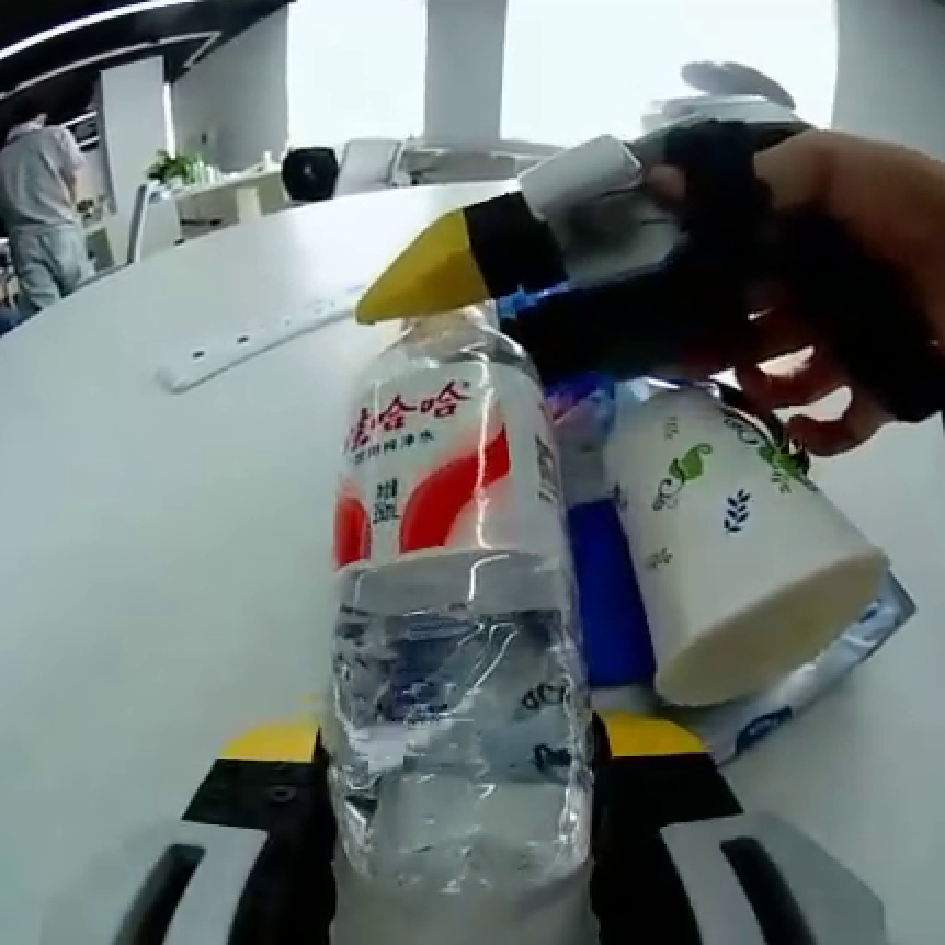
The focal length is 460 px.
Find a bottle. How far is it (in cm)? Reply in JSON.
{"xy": [454, 729], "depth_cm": 8.0}
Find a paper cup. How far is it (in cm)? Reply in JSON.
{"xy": [750, 566], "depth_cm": 7.8}
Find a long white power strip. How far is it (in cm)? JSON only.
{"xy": [215, 351], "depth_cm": 27.9}
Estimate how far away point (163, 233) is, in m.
2.601
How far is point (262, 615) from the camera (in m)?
0.149
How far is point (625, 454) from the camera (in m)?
0.131
